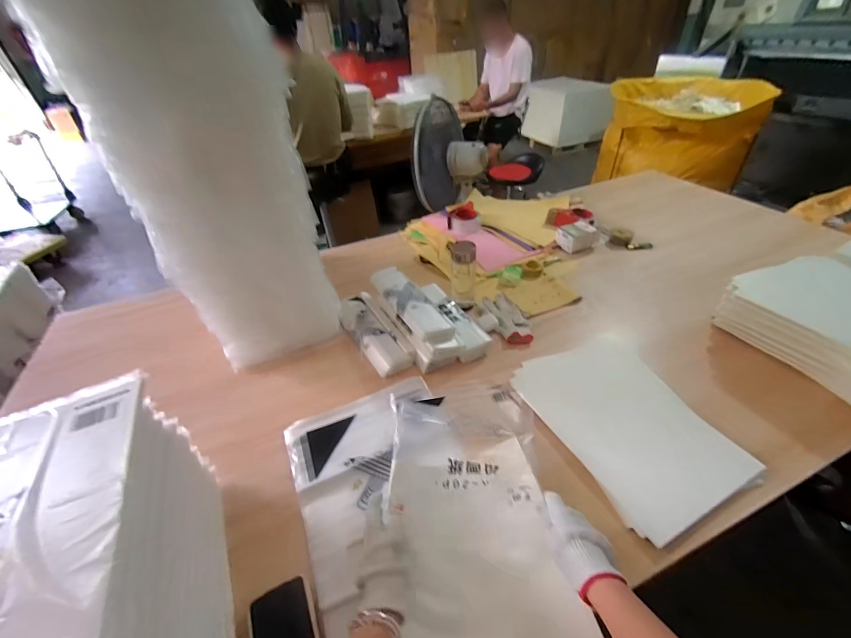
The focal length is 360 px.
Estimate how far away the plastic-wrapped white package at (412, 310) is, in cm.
89.3
